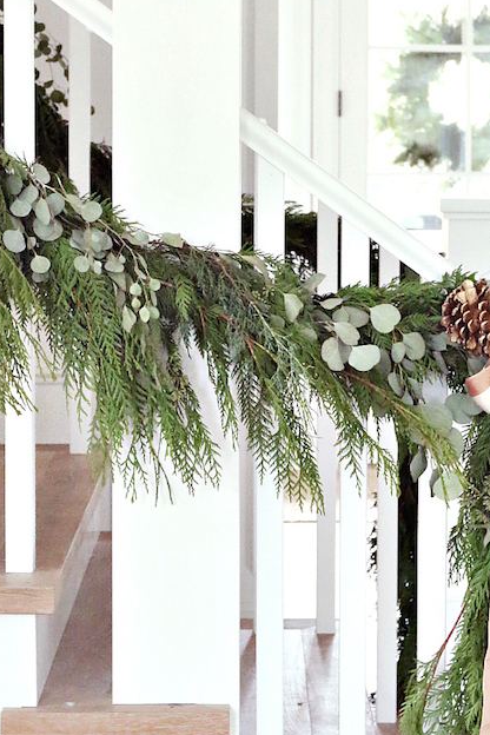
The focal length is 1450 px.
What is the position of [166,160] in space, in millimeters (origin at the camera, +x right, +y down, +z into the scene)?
(-102, -271, 1899)

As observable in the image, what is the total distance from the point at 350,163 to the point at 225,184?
386 centimetres

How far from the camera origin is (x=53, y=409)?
10.1 ft

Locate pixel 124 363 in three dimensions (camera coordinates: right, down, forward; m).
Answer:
(-0.15, -0.01, 1.83)

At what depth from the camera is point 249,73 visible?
337 cm

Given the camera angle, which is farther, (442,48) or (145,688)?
(442,48)

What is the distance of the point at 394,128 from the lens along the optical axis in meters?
5.72

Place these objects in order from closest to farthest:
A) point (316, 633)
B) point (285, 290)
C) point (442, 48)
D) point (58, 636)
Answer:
point (285, 290)
point (58, 636)
point (316, 633)
point (442, 48)

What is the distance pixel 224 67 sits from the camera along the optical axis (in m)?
1.89

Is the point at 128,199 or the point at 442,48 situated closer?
the point at 128,199

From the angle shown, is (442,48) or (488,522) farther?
(442,48)

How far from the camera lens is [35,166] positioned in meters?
1.85

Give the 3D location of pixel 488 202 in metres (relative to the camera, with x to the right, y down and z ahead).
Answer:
(0.37, -0.25, 2.17)

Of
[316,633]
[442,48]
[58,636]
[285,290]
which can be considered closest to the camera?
[285,290]

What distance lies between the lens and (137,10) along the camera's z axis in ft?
6.14

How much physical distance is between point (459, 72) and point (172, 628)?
4.19 meters

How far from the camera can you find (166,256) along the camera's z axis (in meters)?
1.86

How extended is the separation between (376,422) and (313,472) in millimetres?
109

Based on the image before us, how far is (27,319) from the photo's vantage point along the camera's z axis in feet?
6.00

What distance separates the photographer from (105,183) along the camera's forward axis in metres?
2.89

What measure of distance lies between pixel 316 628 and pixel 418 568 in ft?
2.93

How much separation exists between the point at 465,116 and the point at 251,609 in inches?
120

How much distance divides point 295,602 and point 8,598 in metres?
2.29
